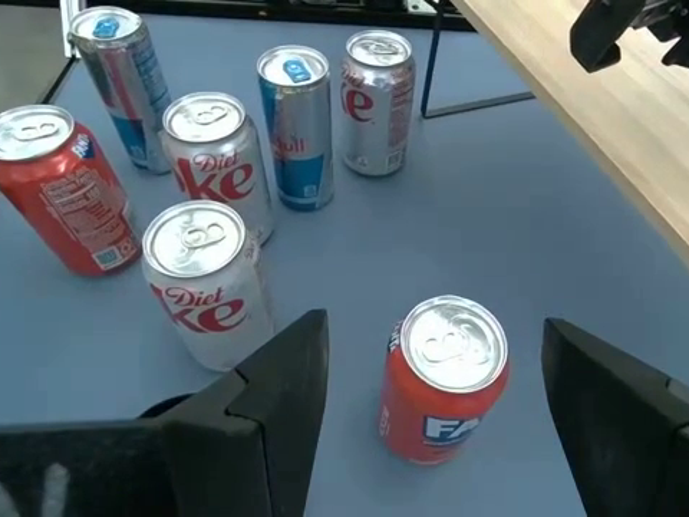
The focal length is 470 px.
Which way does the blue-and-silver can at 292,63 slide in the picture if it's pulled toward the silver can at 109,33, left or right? Left.
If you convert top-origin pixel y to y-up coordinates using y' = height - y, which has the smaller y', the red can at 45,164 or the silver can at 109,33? The red can.
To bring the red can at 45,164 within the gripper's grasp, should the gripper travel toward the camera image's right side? No.
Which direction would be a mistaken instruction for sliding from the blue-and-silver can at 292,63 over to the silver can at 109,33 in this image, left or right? Right.
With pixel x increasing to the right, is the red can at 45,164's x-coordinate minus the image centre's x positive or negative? Negative.
